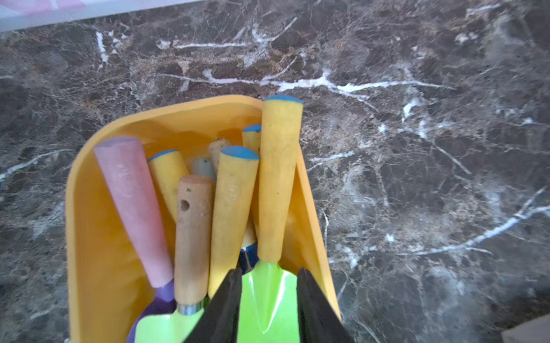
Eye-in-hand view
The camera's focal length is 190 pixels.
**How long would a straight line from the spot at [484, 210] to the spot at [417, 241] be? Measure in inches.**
About 3.1 inches

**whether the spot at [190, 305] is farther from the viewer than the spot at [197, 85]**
No

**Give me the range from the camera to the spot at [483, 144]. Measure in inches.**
About 8.1 inches

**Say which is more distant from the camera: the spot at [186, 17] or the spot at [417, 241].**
The spot at [186, 17]

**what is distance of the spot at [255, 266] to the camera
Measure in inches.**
About 5.4 inches

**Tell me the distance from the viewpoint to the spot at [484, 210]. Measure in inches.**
About 7.7 inches

